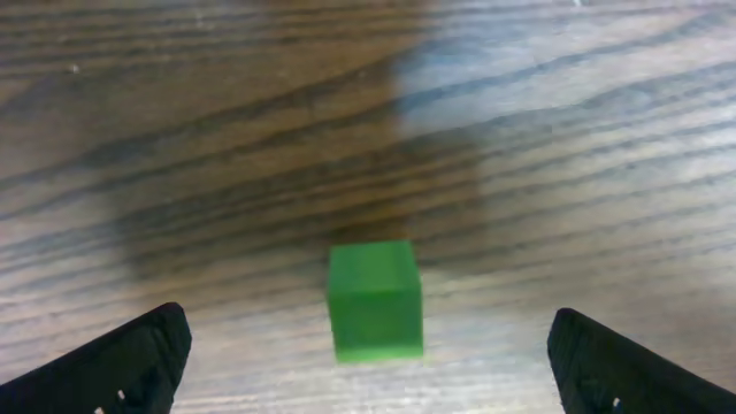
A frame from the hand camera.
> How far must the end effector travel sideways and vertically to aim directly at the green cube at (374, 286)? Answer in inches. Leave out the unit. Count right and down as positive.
(+0.1, -0.3)
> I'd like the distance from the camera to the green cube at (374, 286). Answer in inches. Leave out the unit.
4.0
